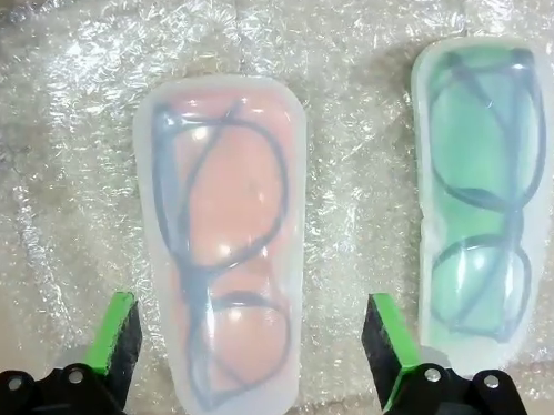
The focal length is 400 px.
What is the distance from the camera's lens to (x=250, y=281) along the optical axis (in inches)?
7.20

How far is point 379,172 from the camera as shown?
6.81 inches

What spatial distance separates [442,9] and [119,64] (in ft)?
0.45

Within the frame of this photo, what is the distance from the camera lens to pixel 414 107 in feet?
0.50

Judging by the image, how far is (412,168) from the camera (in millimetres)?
173

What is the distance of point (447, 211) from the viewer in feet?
0.52

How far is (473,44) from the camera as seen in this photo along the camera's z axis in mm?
135

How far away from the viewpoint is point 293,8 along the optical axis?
146 mm

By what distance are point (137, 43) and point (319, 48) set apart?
7.4 centimetres

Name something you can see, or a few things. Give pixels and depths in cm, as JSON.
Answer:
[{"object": "pink pack", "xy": [220, 265], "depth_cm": 17.8}, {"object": "green pack", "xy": [481, 192], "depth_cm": 15.2}]

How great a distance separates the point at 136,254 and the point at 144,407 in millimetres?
113

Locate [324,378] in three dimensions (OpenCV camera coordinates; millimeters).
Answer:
(28, 99, 216)

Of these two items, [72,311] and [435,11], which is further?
[72,311]

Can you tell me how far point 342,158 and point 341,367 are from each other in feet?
0.39

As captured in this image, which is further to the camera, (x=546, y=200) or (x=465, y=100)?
(x=546, y=200)

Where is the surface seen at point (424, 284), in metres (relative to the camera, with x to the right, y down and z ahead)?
(0.069, 0.036, 0.177)

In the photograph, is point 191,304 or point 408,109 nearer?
point 408,109

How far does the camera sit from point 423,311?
0.18 m
